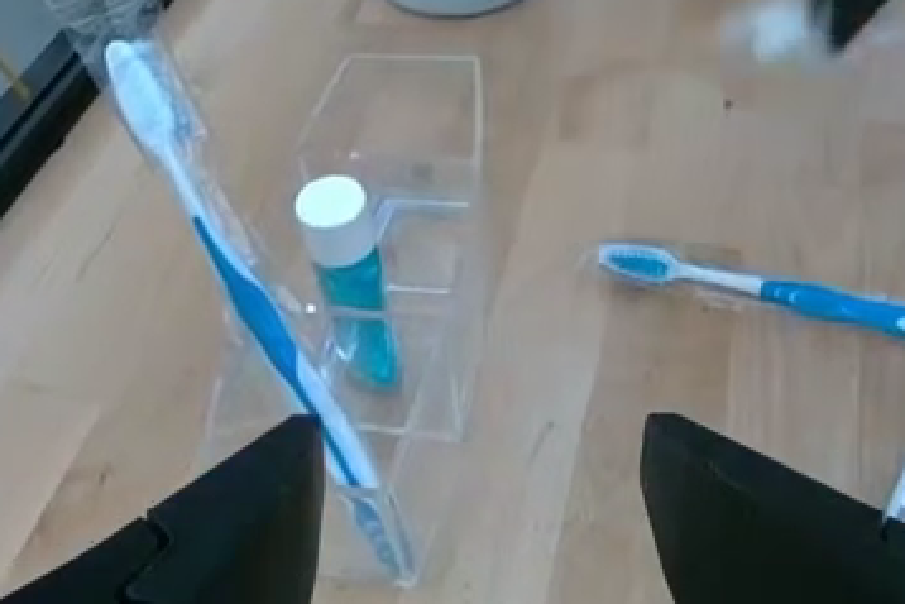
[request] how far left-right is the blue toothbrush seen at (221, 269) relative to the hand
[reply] left by 6.4 cm
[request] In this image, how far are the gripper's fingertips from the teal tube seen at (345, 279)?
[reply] 16.3 cm
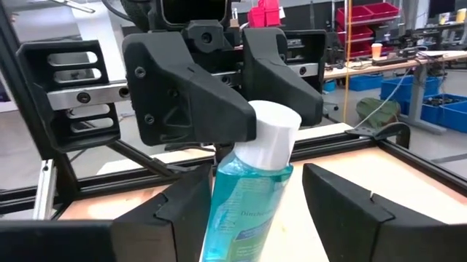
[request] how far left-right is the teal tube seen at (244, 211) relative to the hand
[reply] left by 0.6 cm
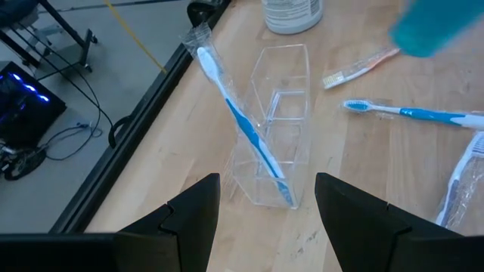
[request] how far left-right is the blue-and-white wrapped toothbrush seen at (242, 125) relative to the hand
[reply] left by 1.2 cm
